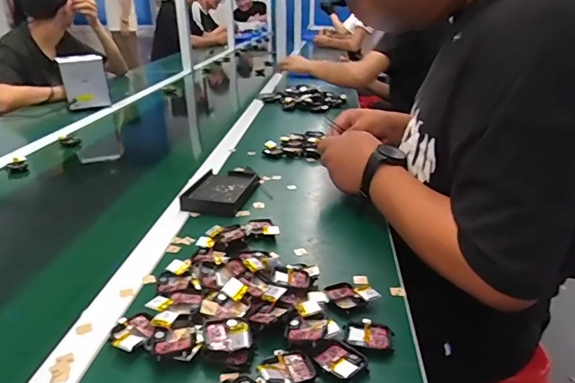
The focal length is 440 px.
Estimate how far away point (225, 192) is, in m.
0.723
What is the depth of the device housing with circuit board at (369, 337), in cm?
41.8
